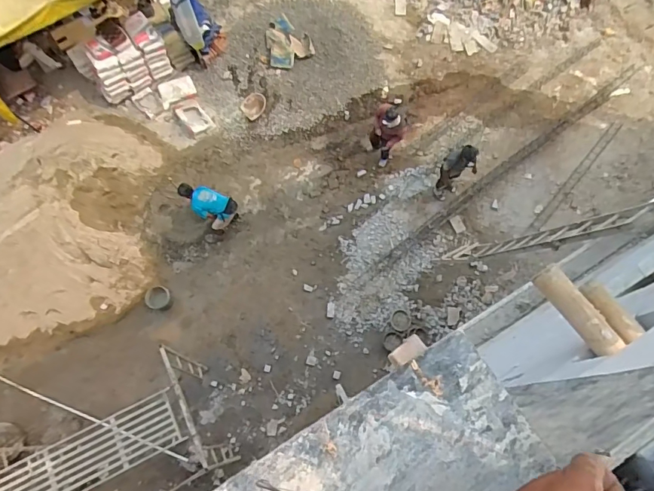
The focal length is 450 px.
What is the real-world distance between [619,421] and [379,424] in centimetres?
28.2

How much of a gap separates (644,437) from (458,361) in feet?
0.66

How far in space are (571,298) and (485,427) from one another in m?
0.74

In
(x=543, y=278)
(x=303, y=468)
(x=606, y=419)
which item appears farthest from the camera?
(x=543, y=278)

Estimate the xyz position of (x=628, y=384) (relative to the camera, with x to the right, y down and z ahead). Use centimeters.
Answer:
(38.6, 17.8, 57.9)

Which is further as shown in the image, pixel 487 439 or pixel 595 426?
pixel 595 426

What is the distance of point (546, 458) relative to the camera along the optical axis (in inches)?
15.92

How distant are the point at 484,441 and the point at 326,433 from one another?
14.3cm

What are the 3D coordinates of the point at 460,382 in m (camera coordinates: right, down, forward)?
(0.126, 0.130, 0.427)

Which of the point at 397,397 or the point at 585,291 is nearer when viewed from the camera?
the point at 397,397

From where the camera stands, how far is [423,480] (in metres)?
0.40

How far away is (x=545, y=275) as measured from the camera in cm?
104.9

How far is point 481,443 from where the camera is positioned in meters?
0.41

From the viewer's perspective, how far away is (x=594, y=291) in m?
1.06

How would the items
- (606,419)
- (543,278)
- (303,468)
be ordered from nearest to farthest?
(303,468) → (606,419) → (543,278)

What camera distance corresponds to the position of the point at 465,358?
435mm

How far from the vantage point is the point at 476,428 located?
1.356ft

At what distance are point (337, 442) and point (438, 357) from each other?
0.402ft

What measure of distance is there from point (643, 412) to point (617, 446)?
5.9 cm

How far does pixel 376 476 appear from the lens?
39.9 cm

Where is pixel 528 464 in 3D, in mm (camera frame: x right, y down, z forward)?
(180, 195, 404)

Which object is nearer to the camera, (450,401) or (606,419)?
(450,401)

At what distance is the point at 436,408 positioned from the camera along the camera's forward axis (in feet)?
1.37
